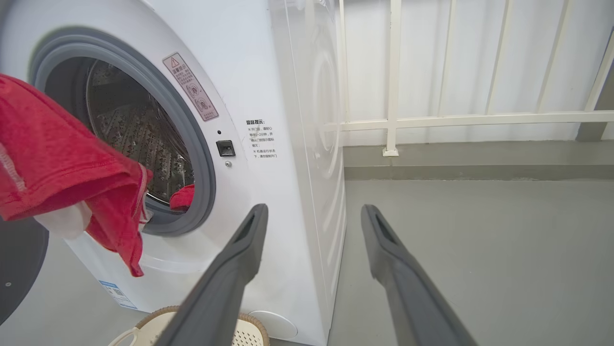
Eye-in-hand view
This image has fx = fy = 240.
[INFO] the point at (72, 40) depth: 283 millimeters.
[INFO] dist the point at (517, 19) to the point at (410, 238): 963 millimeters.
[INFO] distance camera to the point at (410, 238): 779 millimeters.
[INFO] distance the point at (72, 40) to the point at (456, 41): 1247 millimeters.
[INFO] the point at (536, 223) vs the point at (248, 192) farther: The point at (536, 223).
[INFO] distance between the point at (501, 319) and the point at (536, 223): 439 millimeters.
